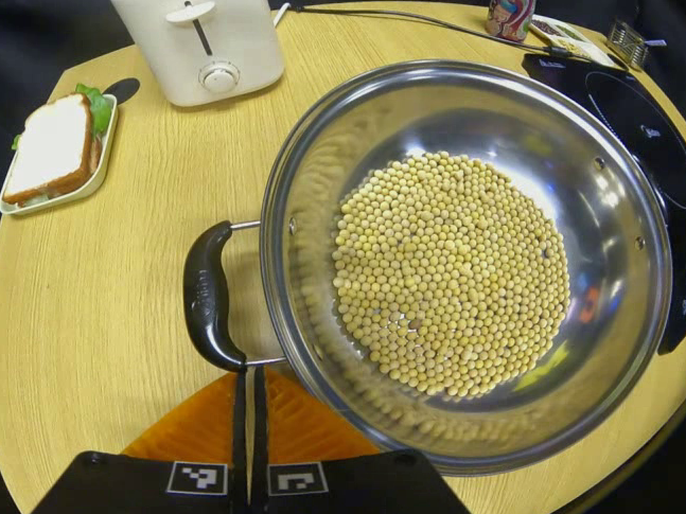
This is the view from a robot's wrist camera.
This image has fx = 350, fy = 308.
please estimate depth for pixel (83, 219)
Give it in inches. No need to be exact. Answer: 9 in
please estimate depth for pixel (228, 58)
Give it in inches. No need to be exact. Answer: 9 in
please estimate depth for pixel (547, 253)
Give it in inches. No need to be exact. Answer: 9 in
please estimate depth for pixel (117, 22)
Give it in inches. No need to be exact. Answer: 12 in
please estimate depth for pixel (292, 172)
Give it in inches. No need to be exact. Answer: 7 in
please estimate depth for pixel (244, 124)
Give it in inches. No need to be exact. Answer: 11 in
